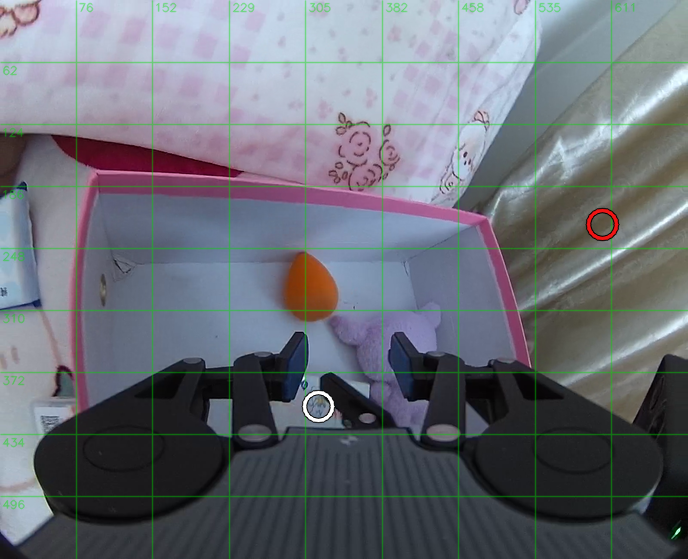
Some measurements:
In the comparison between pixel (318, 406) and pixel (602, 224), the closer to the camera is pixel (318, 406).
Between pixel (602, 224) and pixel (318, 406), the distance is 23 in.
